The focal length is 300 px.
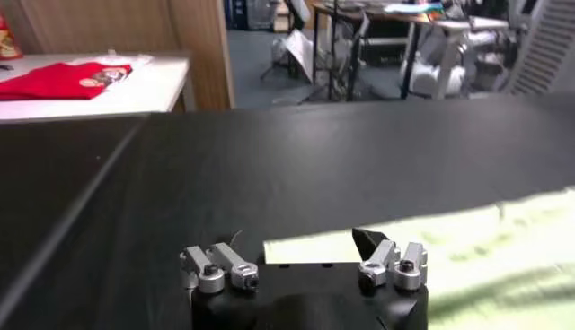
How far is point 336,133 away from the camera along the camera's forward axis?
511 mm

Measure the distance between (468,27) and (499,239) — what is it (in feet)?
4.928

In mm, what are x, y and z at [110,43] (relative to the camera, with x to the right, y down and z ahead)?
(-716, -493, 1174)

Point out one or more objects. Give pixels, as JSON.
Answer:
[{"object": "green cloth", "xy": [431, 243]}]

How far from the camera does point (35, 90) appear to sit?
2.151 feet

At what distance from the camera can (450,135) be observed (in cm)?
50.6

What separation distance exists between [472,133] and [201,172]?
46.1 cm

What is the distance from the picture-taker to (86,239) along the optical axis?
31.3cm

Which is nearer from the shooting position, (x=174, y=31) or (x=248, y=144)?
(x=248, y=144)

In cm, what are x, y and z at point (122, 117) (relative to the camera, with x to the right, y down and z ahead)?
(-32.0, -9.3, 56.6)

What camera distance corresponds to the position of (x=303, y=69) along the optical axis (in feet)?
10.253

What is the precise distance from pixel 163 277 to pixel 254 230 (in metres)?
0.099

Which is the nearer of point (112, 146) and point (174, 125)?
point (112, 146)

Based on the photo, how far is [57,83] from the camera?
0.687 meters

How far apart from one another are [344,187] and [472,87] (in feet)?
10.741

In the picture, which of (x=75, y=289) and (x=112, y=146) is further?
(x=112, y=146)

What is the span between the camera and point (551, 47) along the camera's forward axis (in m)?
1.217

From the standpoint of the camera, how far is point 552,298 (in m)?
0.248
